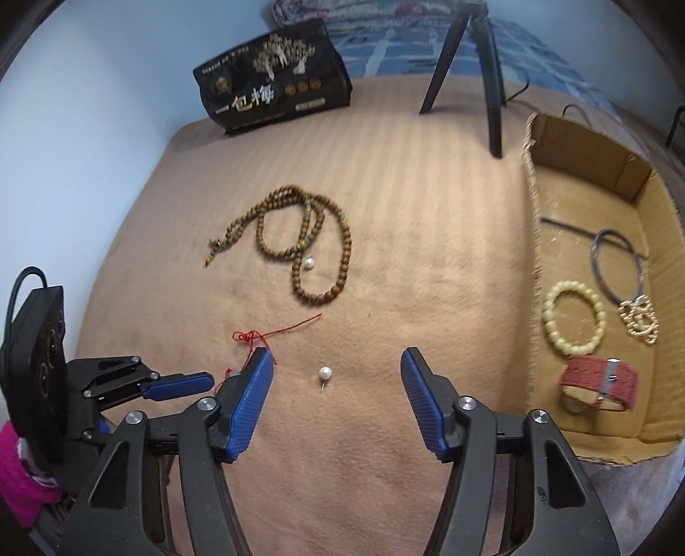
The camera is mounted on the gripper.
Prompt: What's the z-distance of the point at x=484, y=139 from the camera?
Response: 233 millimetres.

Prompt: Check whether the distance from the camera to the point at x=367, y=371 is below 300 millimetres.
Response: Yep.

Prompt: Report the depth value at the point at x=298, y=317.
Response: 208 millimetres.

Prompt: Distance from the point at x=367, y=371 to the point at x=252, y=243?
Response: 171 millimetres.

